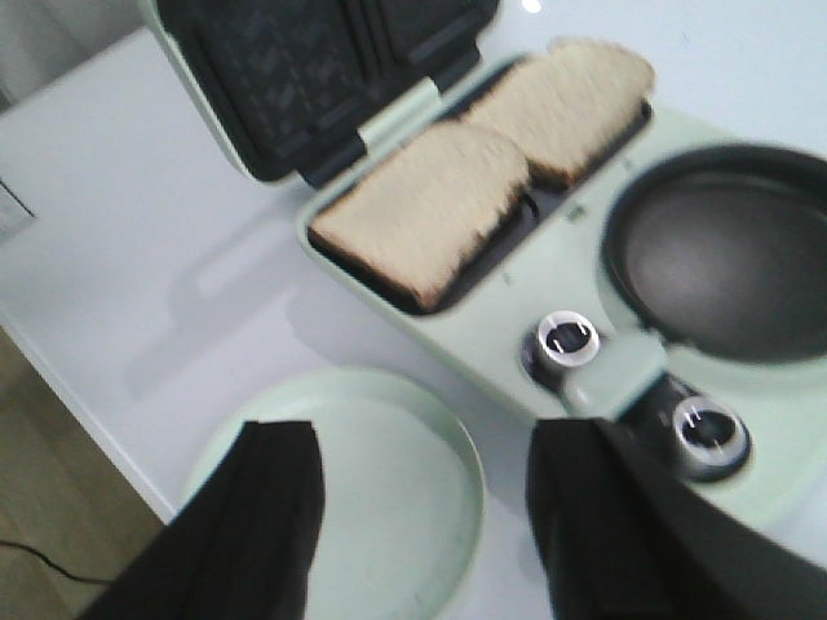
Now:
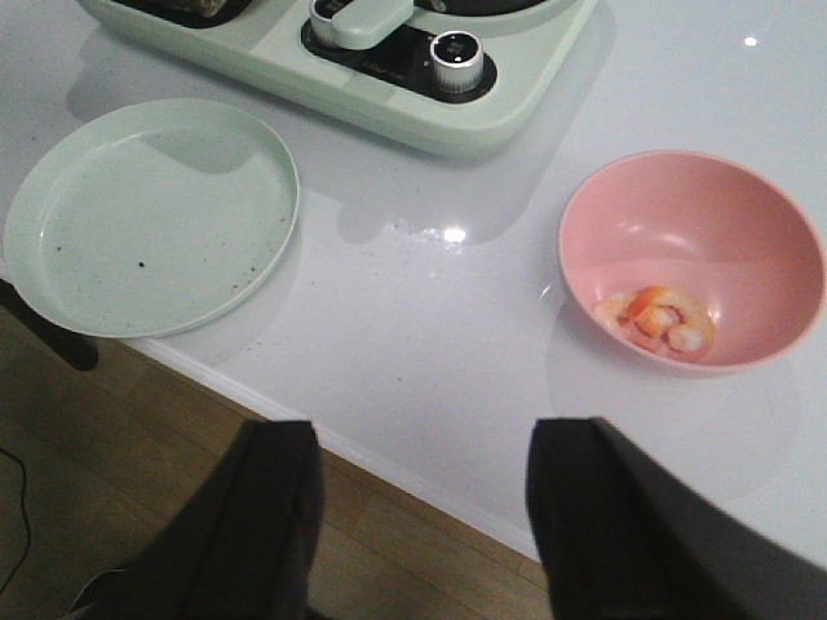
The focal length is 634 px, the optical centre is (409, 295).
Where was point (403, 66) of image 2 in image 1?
[637, 427]
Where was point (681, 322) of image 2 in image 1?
out of view
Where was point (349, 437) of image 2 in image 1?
out of view
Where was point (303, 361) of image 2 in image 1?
out of view
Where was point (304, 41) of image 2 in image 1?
[522, 364]
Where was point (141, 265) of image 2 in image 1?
hidden
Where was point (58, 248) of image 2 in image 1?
hidden
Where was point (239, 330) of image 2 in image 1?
out of view
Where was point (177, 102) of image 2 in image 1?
[374, 379]
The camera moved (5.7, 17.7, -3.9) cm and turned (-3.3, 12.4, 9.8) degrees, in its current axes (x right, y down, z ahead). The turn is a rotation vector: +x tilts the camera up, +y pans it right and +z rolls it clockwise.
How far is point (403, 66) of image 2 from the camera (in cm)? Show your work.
Match in image 1: (637, 427)
Lens distortion: small
With the camera's turn undone = (637, 427) rotated by (3.3, -12.4, -9.8) degrees = (505, 357)
Parallax in y = 357 − 66 = 291 px
Pixels from centre = 357 − 295 = 62 px
Depth = (focal length × move down − pixels from centre × move ahead) ÷ parallax = (634 × 17.7 − 62 × (-3.9)) ÷ 291 = (11221.8 − (-241.8)) ÷ 291 = 11463.6 ÷ 291 = 39.4 cm
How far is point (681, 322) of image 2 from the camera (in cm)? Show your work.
Match in image 1: out of view, so can't triangulate
Depth ≈ 35.7 cm
